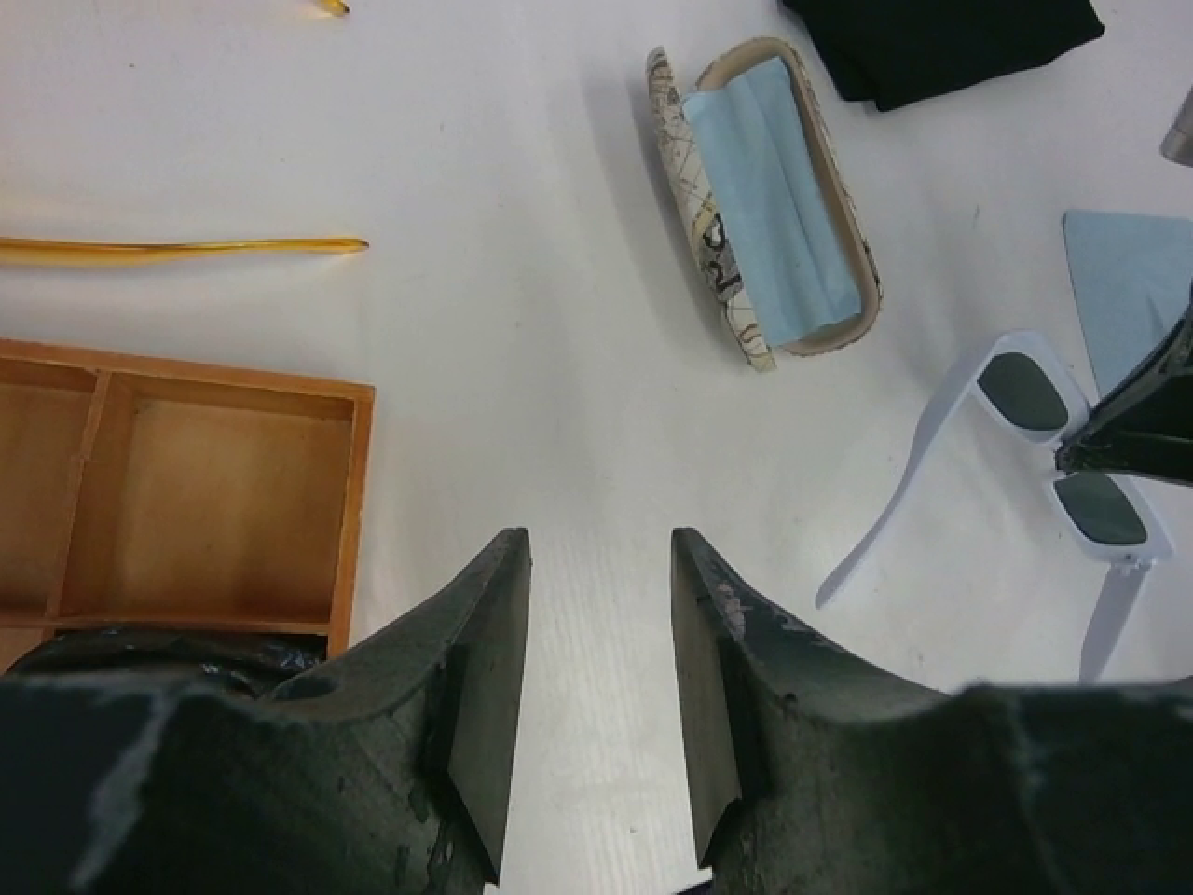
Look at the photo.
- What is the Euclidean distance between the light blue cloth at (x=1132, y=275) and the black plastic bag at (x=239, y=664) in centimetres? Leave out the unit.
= 56.7
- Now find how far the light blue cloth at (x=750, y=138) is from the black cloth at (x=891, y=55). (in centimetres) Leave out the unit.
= 11.4
